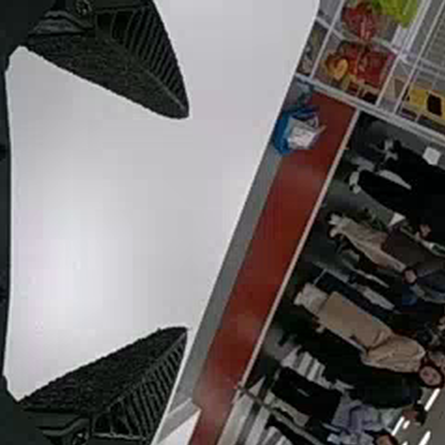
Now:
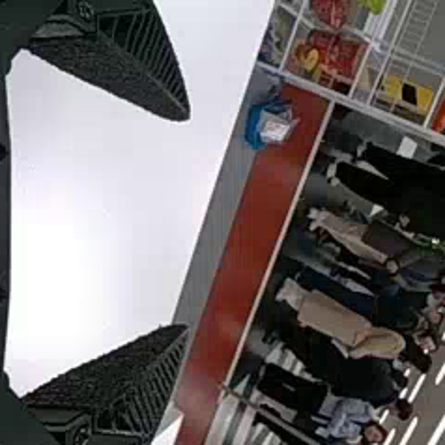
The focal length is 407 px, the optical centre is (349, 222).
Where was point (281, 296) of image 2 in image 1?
[299, 300]
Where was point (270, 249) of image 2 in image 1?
[290, 253]
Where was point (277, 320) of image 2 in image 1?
[294, 324]
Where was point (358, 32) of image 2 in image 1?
[386, 44]
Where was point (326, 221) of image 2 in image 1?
[346, 228]
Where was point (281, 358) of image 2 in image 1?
[296, 362]
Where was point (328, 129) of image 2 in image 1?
[352, 137]
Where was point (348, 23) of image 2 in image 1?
[377, 35]
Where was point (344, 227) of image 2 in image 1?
[365, 234]
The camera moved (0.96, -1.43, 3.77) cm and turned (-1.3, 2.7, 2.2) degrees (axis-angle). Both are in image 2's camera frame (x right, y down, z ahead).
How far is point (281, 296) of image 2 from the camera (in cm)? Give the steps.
In image 1: (299, 300)
Lens distortion: small
With the camera's turn undone = (299, 300) rotated by (1.3, -2.7, -2.2) degrees = (283, 293)
Shift in y = 293 - 296 = -3 px, too small to triangulate
Estimated depth ~ 402.7 cm
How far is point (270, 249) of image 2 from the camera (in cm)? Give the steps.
In image 1: (290, 253)
Lens distortion: small
With the camera's turn undone = (290, 253) rotated by (1.3, -2.7, -2.2) degrees = (271, 247)
Shift in y = 247 - 249 = -2 px, too small to triangulate
Estimated depth ~ 333.9 cm
